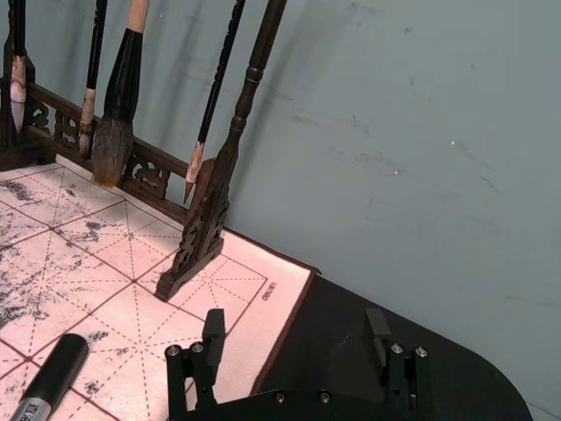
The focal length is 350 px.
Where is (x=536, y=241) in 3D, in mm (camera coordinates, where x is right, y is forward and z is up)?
(273, 361, -33)

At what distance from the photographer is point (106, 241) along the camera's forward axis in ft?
1.133

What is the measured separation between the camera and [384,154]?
373mm

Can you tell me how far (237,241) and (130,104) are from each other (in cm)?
19.9

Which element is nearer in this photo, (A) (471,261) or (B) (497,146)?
(B) (497,146)

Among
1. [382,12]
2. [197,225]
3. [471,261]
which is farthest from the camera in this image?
[471,261]

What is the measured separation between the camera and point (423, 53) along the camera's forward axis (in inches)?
13.08

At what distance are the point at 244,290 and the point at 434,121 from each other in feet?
0.851

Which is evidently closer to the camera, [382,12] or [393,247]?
[382,12]

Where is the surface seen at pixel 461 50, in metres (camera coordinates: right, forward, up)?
(0.173, 0.323, 0.152)

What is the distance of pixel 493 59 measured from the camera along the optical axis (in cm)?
31.9

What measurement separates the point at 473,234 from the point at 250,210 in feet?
0.845

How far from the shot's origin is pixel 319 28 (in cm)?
34.8

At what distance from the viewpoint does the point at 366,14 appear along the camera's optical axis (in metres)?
0.334

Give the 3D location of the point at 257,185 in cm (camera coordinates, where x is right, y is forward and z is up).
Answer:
(-2.6, 42.3, 3.1)

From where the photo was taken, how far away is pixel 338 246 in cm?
42.1

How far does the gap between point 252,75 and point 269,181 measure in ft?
0.551

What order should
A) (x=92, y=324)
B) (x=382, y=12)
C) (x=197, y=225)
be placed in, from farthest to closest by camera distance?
(x=382, y=12), (x=197, y=225), (x=92, y=324)

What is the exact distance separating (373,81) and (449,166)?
0.118 meters

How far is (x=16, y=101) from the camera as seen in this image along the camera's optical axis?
1.107 feet

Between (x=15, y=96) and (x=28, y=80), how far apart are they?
20 mm

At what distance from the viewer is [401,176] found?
376mm

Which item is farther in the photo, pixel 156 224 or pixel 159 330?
pixel 156 224
